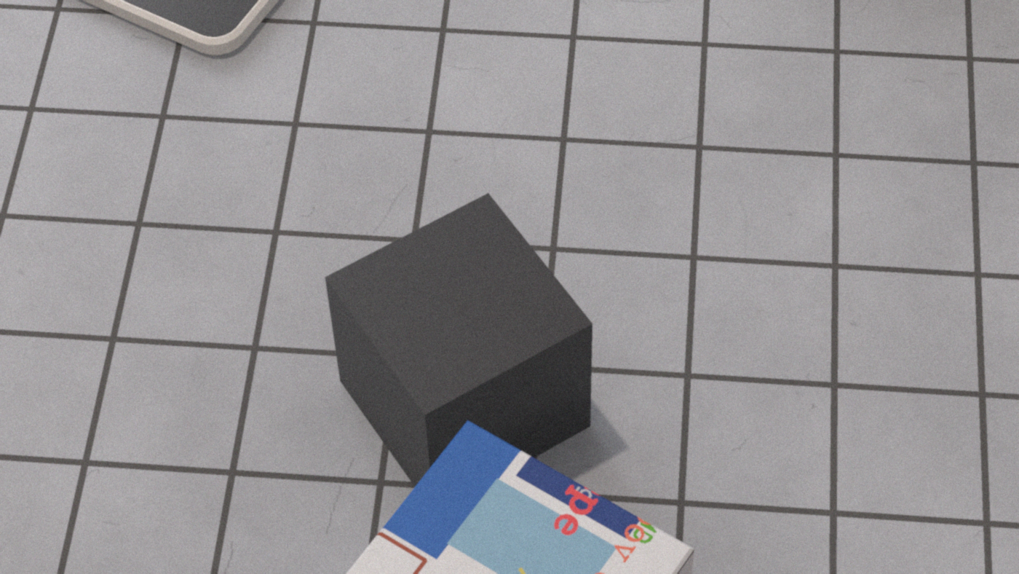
What's the distance to the cube at (461, 339) from the camera position? Roughly is fine.
Answer: The cube at (461, 339) sits about 0.62 m away.
What's the distance from my viewpoint to the spot at pixel (463, 365)? Roughly is fine.
Answer: Estimated at 0.61 m.
Depth estimate for the spot at pixel (643, 432), please. Roughly is fine.
Answer: Around 0.66 m.
The spot at pixel (700, 160) and the spot at pixel (386, 345): which is further from the camera?
Answer: The spot at pixel (700, 160) is deeper.
